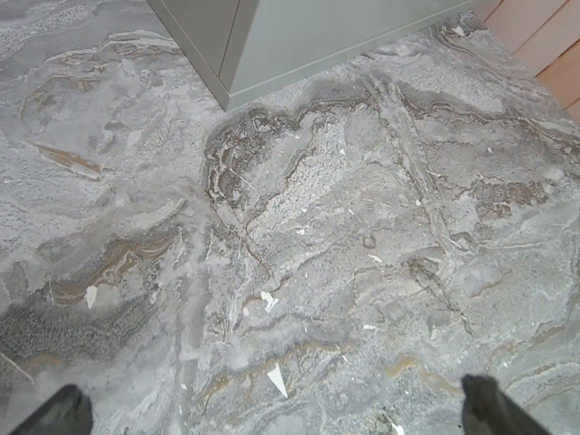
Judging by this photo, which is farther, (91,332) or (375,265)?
(375,265)

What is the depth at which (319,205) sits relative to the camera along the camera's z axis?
1.089 feet

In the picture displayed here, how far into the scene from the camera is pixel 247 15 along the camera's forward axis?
256 millimetres

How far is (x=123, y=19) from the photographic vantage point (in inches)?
13.06

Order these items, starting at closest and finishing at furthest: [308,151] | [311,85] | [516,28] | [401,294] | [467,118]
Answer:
[401,294], [308,151], [311,85], [467,118], [516,28]

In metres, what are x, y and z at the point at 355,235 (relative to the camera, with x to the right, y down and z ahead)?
(0.055, 0.013, 0.333)

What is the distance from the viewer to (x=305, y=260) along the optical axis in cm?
30.7

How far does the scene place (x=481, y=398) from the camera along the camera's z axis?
9.1cm

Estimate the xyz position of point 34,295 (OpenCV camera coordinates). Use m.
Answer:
(-0.156, 0.044, 0.231)

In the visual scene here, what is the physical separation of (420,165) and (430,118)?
71mm

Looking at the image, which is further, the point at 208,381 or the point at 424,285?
the point at 424,285

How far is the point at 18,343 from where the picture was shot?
0.722 ft

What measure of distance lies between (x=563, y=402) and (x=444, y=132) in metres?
0.26

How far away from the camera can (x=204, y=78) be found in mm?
333

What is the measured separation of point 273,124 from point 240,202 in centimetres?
8.4

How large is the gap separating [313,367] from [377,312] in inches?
2.72

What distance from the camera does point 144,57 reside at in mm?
324

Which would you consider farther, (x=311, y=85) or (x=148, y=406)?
(x=311, y=85)

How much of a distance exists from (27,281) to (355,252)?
0.23 meters

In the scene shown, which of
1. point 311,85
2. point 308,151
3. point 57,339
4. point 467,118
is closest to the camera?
point 57,339

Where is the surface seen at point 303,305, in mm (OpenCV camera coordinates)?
(9, 60, 292)

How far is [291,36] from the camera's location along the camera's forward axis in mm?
302

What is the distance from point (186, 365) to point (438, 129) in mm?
344
